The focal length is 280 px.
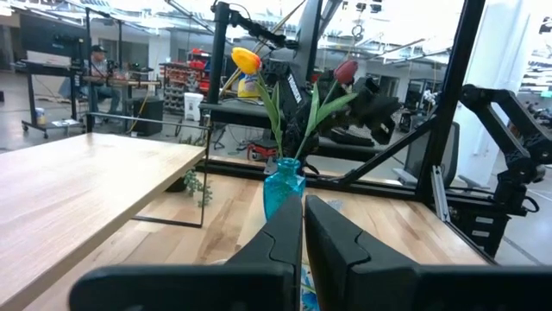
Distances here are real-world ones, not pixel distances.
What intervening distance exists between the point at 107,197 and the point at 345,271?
0.27 m

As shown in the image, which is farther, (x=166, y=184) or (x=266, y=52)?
(x=266, y=52)

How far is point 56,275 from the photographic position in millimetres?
169

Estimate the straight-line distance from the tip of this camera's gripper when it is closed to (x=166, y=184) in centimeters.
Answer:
25.4

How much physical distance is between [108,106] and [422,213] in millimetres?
3743

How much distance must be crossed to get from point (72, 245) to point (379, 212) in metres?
0.60

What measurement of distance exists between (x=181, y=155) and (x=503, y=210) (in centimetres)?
79.6

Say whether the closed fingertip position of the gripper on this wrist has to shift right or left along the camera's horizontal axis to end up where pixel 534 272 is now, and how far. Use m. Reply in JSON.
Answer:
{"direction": "right", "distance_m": 0.022}

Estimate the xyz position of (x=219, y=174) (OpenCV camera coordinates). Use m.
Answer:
(-0.160, 0.043, 0.760)

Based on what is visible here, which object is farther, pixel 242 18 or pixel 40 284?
pixel 242 18

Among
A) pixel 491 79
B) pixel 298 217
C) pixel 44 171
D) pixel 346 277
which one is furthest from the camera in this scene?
pixel 491 79

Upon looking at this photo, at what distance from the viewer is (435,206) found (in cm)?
70.7

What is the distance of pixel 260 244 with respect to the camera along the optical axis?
2.63 inches

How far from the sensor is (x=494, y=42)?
2887mm

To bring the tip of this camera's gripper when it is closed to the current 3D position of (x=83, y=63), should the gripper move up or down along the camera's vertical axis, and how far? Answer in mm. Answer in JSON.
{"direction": "up", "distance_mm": 1133}

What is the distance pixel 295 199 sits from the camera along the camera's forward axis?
0.330 ft

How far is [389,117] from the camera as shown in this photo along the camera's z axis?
55.2cm

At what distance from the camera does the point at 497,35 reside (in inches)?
113.00

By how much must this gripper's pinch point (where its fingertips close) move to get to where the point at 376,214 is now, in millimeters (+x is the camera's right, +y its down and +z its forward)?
(214, 110, 528)

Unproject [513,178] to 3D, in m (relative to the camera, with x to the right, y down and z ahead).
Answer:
(0.601, 0.052, 0.705)

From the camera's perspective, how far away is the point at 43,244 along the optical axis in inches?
7.42

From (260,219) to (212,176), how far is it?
0.793ft

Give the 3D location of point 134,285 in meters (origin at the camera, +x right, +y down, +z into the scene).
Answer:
(-0.018, 0.016, 0.035)

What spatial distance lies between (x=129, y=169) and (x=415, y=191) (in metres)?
0.68

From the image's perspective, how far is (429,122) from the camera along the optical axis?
2.284 feet

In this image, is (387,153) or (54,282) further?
(387,153)

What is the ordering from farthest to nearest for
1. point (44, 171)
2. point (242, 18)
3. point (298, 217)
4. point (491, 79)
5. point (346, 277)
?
1. point (491, 79)
2. point (242, 18)
3. point (44, 171)
4. point (298, 217)
5. point (346, 277)
